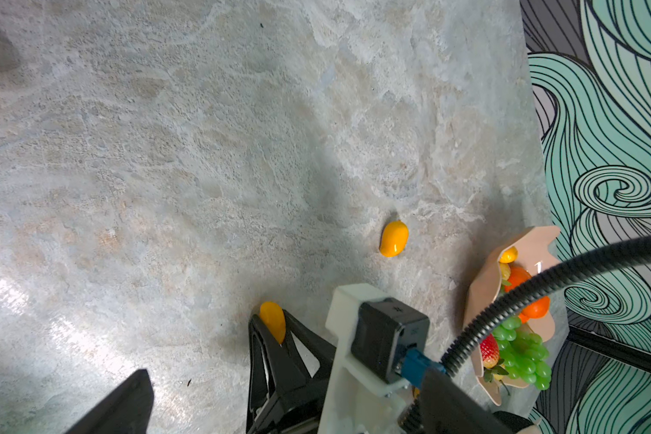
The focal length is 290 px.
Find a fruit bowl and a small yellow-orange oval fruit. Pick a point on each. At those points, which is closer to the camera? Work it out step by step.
Fruit bowl: at (533, 240), depth ≈ 44.5 cm
Small yellow-orange oval fruit: at (394, 234), depth ≈ 31.7 cm
Compare the depths: 31.7 < 44.5
Closer: small yellow-orange oval fruit
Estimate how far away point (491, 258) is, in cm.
39.4
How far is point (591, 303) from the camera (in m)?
0.715
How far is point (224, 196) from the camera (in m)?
0.233
